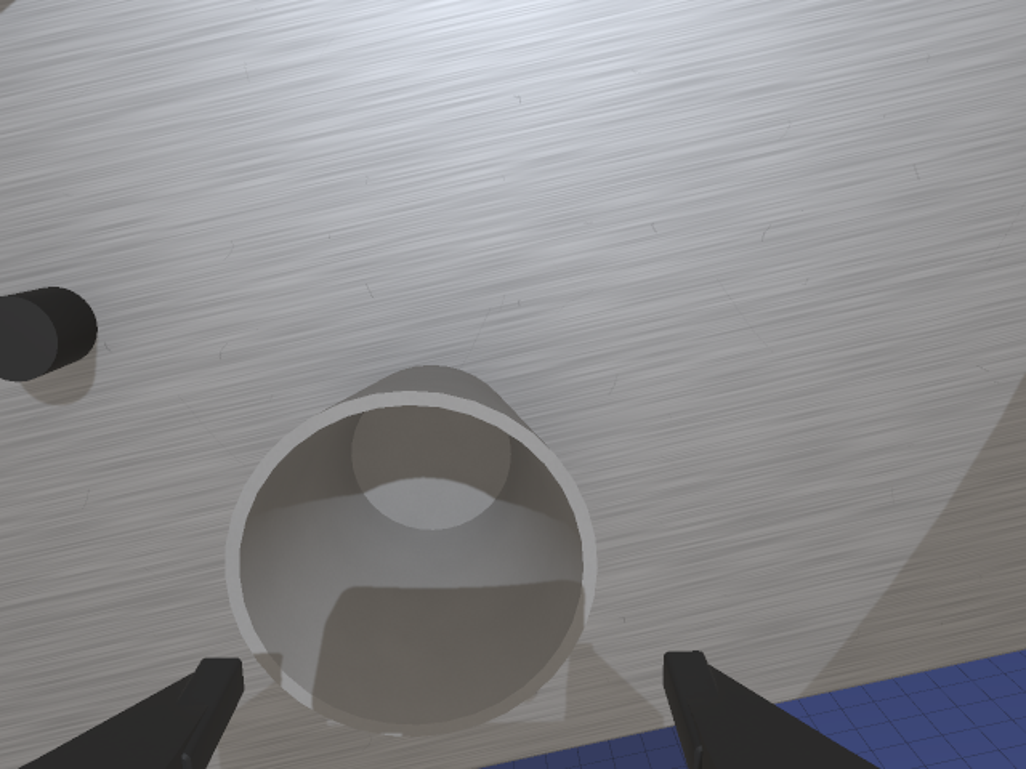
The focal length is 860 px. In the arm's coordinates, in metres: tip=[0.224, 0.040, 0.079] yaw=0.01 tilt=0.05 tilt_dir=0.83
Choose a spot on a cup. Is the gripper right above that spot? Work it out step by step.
Cup: at (412, 558)
Going straight down, the gripper lands at: (461, 465)
Error right in the image ≈ -0.015 m
Error up in the image ≈ -0.023 m
Image right, in the arm's axes = (cos(yaw), sin(yaw)) = (cos(0.01), sin(0.01)) = (1.000, 0.010)
Image up, in the arm's axes = (-sin(yaw), cos(yaw)) = (-0.010, 1.000)
Move = error right * image right + error up * image up = -0.015 * (1.000, 0.010) + (-0.023) * (-0.010, 1.000) = (-0.015, -0.023) m
Target = tip + move = (0.224, 0.040) + (-0.015, -0.023) = (0.209, 0.017) m
Distance to move = sqrt((-0.015)^2 + (-0.023)^2) = 0.027 m
Lined up (within 0.02 m)? 0.027 >= 0.02, so no
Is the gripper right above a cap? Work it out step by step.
Cap: at (44, 332)
Going straight down, the gripper lands at: (461, 465)
Error right in the image ≈ -0.111 m
Error up in the image ≈ 0.047 m
Image right, in the arm's axes = (cos(yaw), sin(yaw)) = (cos(0.01), sin(0.01)) = (1.000, 0.010)
Image up, in the arm's axes = (-sin(yaw), cos(yaw)) = (-0.010, 1.000)
Move = error right * image right + error up * image up = -0.111 * (1.000, 0.010) + 0.047 * (-0.010, 1.000) = (-0.111, 0.046) m
Target = tip + move = (0.224, 0.040) + (-0.111, 0.046) = (0.113, 0.086) m
Distance to move = sqrt((-0.111)^2 + 0.046^2) = 0.120 m
Lined up (within 0.02 m)? 0.120 >= 0.02, so no
